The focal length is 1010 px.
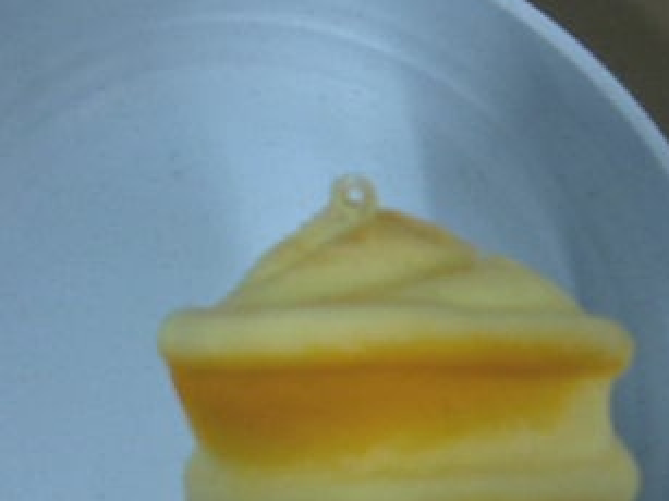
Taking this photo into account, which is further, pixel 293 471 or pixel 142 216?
pixel 142 216

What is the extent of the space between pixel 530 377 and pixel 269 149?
0.312 feet

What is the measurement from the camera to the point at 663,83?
19.5 cm

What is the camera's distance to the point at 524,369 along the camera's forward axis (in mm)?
127

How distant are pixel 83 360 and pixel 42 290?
0.058 ft

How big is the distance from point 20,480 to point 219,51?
0.106 meters

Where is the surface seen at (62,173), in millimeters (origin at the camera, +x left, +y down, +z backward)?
(57, -16, -214)

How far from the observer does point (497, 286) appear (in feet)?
0.456

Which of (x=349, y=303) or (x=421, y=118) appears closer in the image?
(x=349, y=303)

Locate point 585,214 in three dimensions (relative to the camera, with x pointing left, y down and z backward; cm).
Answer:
(-4.7, -0.7, -19.2)

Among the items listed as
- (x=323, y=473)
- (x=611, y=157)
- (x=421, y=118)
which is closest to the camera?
(x=323, y=473)

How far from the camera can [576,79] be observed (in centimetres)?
17.3

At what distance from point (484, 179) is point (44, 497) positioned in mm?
121

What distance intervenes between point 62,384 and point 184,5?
8.7cm

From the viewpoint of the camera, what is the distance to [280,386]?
0.125m

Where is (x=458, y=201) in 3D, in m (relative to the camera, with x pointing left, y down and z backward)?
(-0.025, -0.010, -0.202)

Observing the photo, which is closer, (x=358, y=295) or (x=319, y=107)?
(x=358, y=295)

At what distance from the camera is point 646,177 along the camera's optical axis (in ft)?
0.573

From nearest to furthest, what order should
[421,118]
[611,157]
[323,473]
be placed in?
[323,473] < [611,157] < [421,118]

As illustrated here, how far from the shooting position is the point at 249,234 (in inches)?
8.25

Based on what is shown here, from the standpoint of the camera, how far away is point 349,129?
203mm

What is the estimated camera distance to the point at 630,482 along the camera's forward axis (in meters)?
0.132

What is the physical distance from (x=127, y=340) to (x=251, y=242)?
0.117 ft
